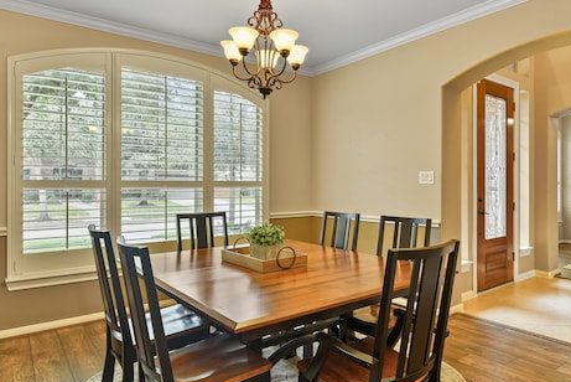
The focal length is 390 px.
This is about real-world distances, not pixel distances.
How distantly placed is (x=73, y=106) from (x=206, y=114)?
1.16 metres

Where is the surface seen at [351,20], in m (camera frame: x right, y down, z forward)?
(0.60, -1.53, 3.41)

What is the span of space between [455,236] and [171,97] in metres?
3.09

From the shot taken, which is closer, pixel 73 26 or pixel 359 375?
pixel 359 375

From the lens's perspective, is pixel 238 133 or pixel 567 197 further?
pixel 567 197

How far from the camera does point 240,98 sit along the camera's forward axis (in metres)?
4.39

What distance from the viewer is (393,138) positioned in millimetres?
3894

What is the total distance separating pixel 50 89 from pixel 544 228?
19.2 ft

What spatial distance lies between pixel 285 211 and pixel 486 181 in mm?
2431

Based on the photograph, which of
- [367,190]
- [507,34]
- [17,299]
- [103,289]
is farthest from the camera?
[367,190]

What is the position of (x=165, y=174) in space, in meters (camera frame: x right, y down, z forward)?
(-1.15, -0.17, 3.94)

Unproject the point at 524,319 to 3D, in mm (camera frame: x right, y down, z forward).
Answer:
(2246, 1204, 3420)

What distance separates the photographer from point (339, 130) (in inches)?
180

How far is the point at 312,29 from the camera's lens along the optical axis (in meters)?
3.64

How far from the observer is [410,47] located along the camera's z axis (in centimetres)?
368

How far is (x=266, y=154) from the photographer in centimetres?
455

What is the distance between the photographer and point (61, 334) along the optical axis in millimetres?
3439

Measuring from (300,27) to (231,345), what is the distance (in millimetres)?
2869

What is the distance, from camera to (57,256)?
3508mm

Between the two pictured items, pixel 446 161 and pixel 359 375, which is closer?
pixel 359 375

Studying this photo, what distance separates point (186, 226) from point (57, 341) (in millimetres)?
1399

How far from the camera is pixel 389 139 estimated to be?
3.93m

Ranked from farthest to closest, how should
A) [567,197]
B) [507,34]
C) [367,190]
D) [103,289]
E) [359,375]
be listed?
[567,197], [367,190], [507,34], [103,289], [359,375]
